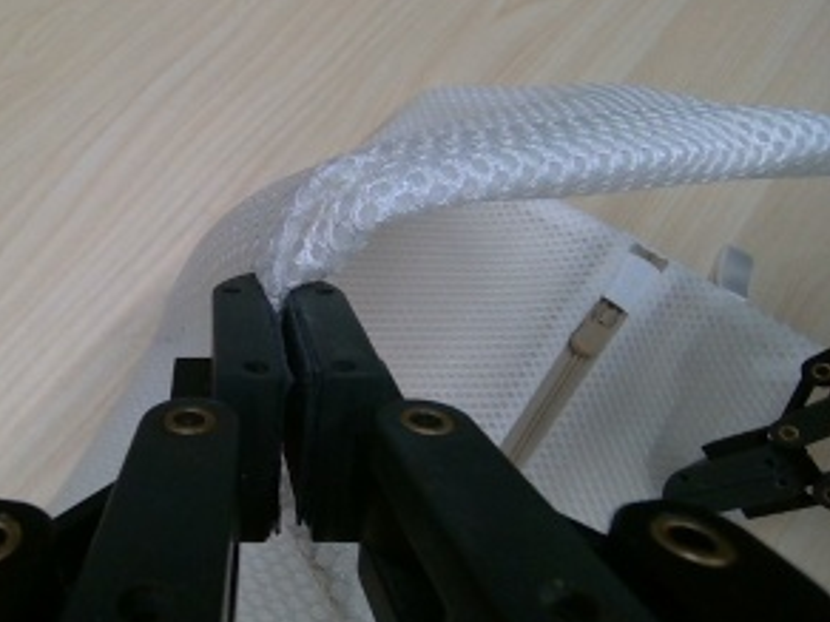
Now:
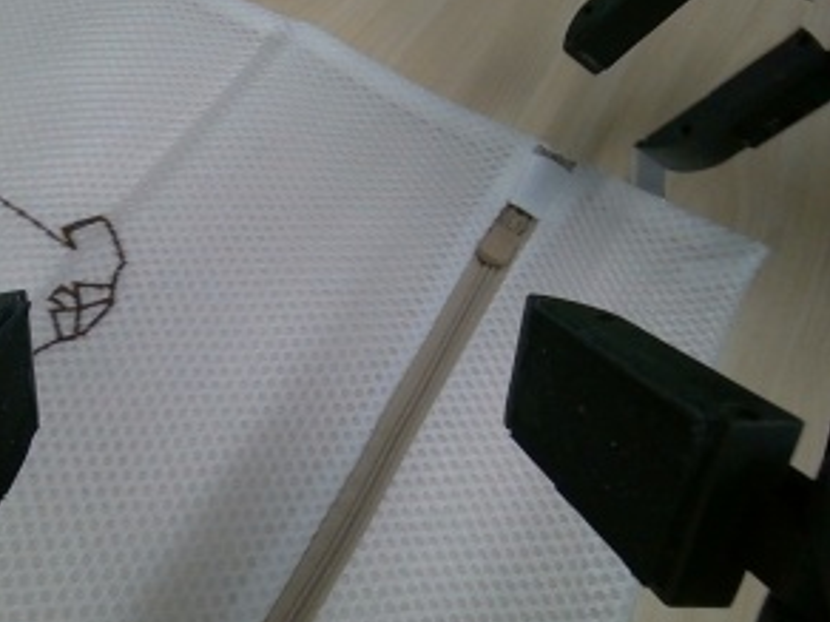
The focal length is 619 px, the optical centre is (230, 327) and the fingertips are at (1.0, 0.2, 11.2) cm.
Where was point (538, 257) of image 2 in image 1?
[623, 347]
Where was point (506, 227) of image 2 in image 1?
[598, 321]
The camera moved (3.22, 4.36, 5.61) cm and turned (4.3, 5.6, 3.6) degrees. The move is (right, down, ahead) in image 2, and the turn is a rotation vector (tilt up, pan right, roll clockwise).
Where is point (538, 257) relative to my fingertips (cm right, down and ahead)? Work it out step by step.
Same point in image 1: (623, 347)
Lens distortion: small
Corrected for the turn = (623, 347) rotated by (-4.3, -5.6, -3.6) degrees = (546, 370)
Parallax in y = 370 − 257 = 113 px
Pixels from centre = 370 − 327 = 43 px
Depth = (focal length × move down − pixels from centre × move ahead) / parallax = (619 × 4.36 − 43 × 5.61) / 113 = (2698.84 − 241.23) / 113 = 2457.61 / 113 = 21.7 cm
Right of the camera = (x − centre x) × depth / focal length = (538 − 230) × 21.7 / 619 = 10.8 cm
Down from the camera = (y − centre y) × depth / focal length = (257 − 327) × 21.7 / 619 = -2.5 cm
From the fingertips = (right, down, depth) − fingertips = (10.8, -2.5, 21.7) − (1.0, 0.2, 11.2) = (9.8, -2.7, 10.5) cm
Would the fingertips close on that exact spot? no
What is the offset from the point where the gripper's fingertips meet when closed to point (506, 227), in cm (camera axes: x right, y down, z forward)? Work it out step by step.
Same point in image 1: (598, 321)
Lens distortion: small
Corrected for the turn = (598, 321) rotated by (-4.3, -5.6, -3.6) degrees = (521, 347)
Parallax in y = 347 − 227 = 120 px
Pixels from centre = 347 − 327 = 20 px
Depth = (focal length × move down − pixels from centre × move ahead) / parallax = (619 × 4.36 − 20 × 5.61) / 120 = (2698.84 − 112.2) / 120 = 2586.64 / 120 = 21.6 cm
Right of the camera = (x − centre x) × depth / focal length = (506 − 230) × 21.6 / 619 = 9.6 cm
Down from the camera = (y − centre y) × depth / focal length = (227 − 327) × 21.6 / 619 = -3.5 cm
From the fingertips = (right, down, depth) − fingertips = (9.6, -3.5, 21.6) − (1.0, 0.2, 11.2) = (8.6, -3.7, 10.4) cm
Would the fingertips close on that exact spot? no
